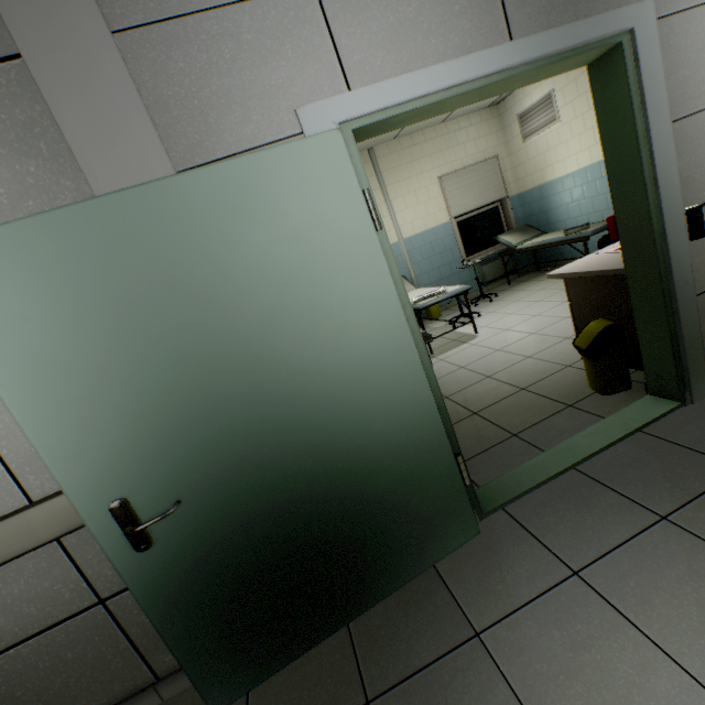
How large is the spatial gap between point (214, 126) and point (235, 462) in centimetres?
132

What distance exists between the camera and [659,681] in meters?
1.12

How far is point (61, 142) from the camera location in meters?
1.27

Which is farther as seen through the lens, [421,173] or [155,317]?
[421,173]

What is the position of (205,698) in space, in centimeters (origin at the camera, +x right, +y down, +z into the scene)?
(-61, 145, 147)

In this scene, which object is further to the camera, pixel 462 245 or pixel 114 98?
pixel 462 245

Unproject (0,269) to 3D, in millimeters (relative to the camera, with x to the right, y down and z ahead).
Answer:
(-1099, -260, 1101)

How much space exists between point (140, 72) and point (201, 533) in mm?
1753

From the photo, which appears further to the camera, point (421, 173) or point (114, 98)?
point (421, 173)

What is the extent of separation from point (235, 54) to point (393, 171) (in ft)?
18.9

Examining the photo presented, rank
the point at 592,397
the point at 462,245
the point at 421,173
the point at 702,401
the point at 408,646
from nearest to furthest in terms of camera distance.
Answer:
1. the point at 408,646
2. the point at 702,401
3. the point at 592,397
4. the point at 421,173
5. the point at 462,245

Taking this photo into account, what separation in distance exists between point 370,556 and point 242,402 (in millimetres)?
957

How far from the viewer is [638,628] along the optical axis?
1265mm

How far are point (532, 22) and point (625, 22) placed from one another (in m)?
0.49

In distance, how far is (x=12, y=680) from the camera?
4.96 ft

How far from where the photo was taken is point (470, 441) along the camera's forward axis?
106 inches

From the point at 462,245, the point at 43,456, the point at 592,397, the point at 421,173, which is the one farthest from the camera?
the point at 462,245

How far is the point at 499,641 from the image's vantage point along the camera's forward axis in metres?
1.39

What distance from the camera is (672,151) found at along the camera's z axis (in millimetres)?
1869

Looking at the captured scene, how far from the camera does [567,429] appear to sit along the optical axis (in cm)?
240

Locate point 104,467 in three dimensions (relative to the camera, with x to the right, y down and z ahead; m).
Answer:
(-0.88, 0.41, 1.25)

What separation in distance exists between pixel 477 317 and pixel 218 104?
510cm

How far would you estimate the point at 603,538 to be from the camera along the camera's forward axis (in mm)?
1616
